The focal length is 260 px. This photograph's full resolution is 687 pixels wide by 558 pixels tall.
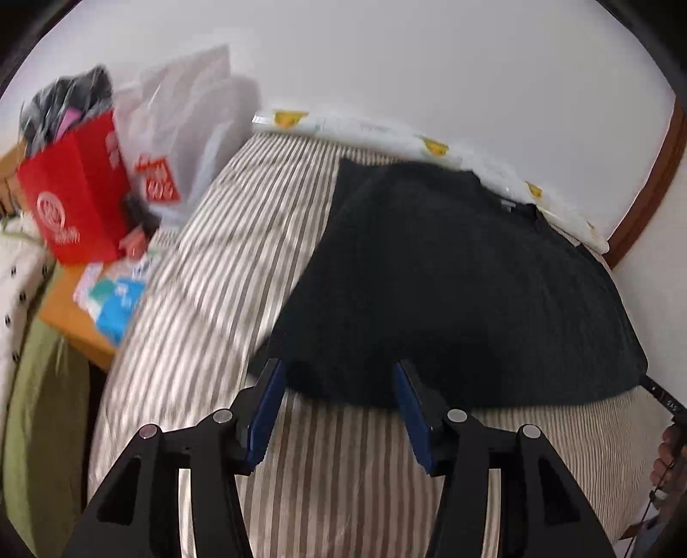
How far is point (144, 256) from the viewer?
35.1 cm

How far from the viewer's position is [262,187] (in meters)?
0.26

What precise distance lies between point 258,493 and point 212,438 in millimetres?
75

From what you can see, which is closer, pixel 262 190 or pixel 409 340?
pixel 409 340

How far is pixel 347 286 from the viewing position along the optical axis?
0.18 metres

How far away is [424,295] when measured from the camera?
0.19 meters

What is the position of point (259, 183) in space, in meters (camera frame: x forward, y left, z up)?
(0.262, 0.088, 0.124)

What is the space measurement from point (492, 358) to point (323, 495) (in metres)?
0.15

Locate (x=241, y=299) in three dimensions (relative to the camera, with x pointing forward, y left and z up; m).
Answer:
(0.176, 0.068, -0.002)

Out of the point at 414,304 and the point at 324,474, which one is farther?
the point at 414,304

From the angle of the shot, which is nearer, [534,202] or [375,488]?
[375,488]

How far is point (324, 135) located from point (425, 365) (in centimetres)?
34.5

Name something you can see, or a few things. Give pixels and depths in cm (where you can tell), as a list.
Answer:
- striped bed cover (223, 266): 18.9 cm
- wooden side table (69, 309)
- white plastic bag (185, 129): 27.1 cm
- black T-shirt (451, 279): 20.1 cm
- red paper bag (73, 189)

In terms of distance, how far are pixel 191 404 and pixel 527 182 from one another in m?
0.60

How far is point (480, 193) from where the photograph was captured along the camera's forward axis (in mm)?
321

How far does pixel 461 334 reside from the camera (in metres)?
0.18

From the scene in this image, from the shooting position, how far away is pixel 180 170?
31.1 centimetres

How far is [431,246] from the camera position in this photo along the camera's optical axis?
21.7cm
